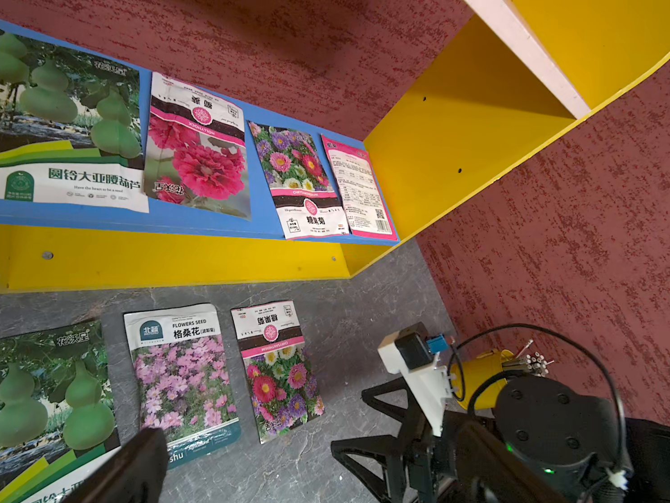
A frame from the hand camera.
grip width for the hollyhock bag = 0.111 metres
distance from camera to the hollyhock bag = 0.346 metres
